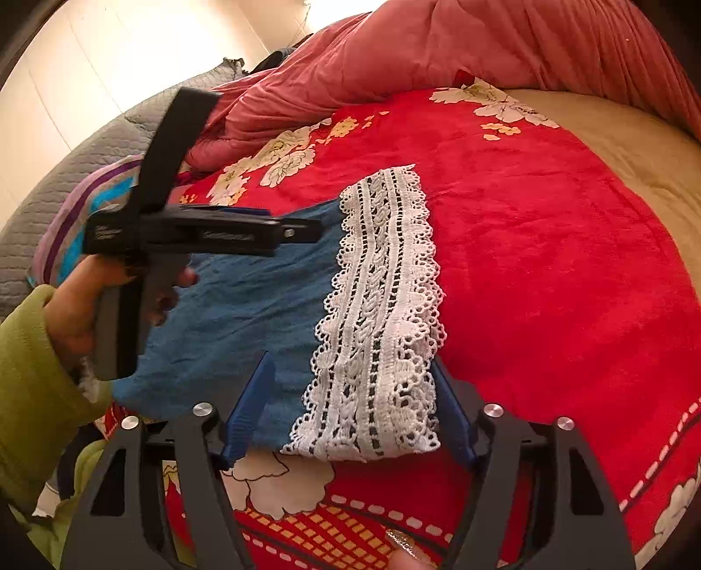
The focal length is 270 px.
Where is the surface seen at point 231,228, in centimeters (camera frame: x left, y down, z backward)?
(6.7, -3.5, -14.2)

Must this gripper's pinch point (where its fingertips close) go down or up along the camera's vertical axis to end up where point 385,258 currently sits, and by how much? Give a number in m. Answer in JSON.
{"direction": "up", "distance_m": 0.054}

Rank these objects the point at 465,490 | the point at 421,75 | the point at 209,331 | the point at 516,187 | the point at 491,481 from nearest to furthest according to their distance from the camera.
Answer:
the point at 491,481 → the point at 465,490 → the point at 516,187 → the point at 209,331 → the point at 421,75

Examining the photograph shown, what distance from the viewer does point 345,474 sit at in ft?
0.31

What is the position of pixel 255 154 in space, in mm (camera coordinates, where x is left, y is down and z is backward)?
(239, -342, -599)

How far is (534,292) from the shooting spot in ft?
0.34

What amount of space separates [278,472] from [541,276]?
0.16 m

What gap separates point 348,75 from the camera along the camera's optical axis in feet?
1.40

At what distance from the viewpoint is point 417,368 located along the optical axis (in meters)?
0.09

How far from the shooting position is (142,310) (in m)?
0.15

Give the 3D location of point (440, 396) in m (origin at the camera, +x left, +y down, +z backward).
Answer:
(-0.033, 0.039, -0.088)

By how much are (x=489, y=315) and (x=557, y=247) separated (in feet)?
0.19

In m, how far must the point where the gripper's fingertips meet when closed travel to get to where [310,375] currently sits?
0.02

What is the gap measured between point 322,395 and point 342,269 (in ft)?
0.29

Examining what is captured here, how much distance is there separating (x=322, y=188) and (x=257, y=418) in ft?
0.90

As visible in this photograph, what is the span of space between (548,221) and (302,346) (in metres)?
0.16

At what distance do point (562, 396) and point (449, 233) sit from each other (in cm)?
11.6

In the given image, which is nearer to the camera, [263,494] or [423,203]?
[263,494]

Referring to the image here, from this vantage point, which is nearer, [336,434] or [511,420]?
[511,420]

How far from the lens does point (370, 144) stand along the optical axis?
33.1 cm

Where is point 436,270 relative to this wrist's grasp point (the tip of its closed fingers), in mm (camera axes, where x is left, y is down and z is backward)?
(-43, -46, -1)

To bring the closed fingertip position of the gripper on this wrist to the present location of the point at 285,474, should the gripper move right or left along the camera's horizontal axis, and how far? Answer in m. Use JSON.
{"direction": "left", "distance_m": 0.031}

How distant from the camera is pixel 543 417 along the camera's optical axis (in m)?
0.07

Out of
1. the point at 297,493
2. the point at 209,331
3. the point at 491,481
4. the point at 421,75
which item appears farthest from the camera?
the point at 421,75

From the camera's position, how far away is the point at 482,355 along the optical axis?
0.334 feet

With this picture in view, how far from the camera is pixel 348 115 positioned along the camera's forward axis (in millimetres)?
455

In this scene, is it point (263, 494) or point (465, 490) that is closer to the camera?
point (465, 490)
